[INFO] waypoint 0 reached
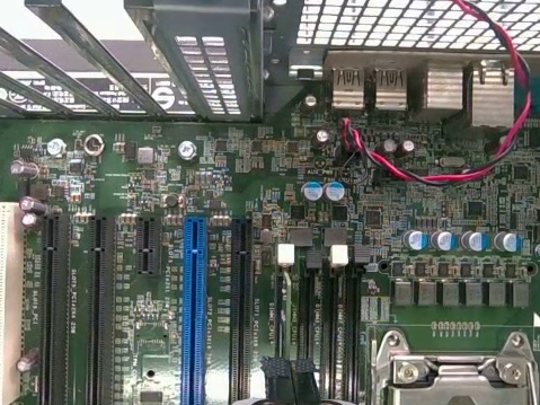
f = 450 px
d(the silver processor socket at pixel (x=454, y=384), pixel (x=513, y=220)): 0.08 m
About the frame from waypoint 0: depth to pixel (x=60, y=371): 0.19 m
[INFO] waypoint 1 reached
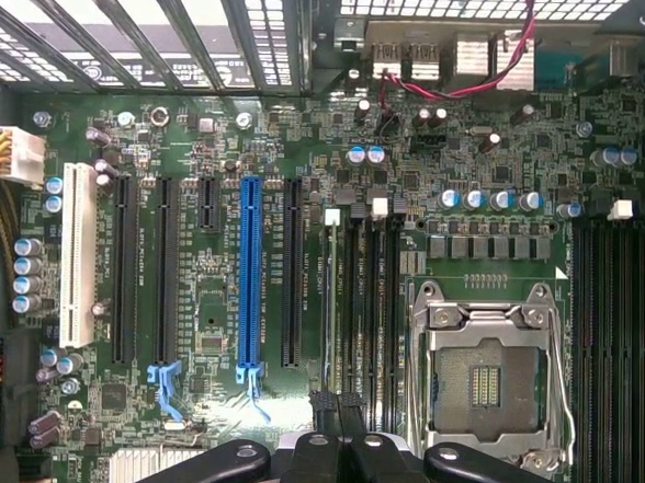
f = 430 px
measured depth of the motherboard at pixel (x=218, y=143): 0.21 m
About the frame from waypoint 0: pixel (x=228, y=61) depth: 0.12 m
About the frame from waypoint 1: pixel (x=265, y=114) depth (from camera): 0.22 m
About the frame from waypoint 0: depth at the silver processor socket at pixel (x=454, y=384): 0.19 m
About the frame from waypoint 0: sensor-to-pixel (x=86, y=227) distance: 0.20 m
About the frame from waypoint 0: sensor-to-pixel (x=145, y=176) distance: 0.20 m
